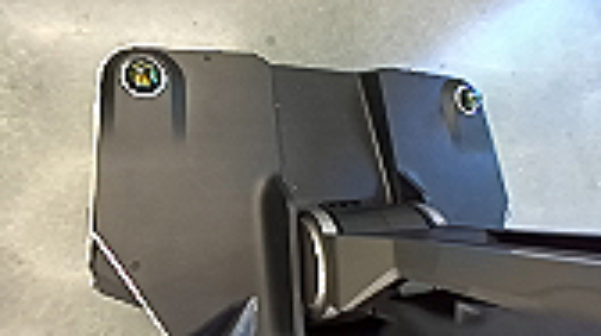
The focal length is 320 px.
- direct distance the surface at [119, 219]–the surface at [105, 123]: 11.8 cm
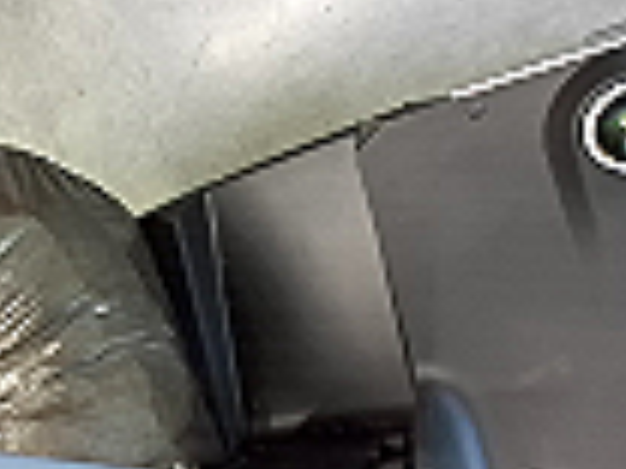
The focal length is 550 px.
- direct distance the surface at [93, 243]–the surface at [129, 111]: 47.8 cm
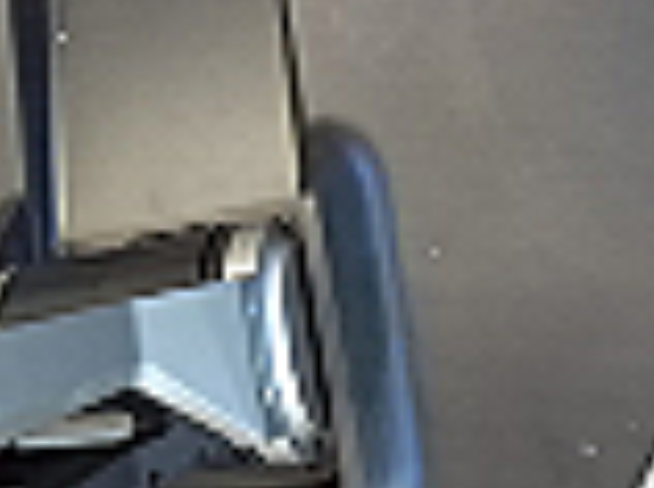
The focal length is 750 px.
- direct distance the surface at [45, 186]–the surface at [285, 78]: 17.7 cm
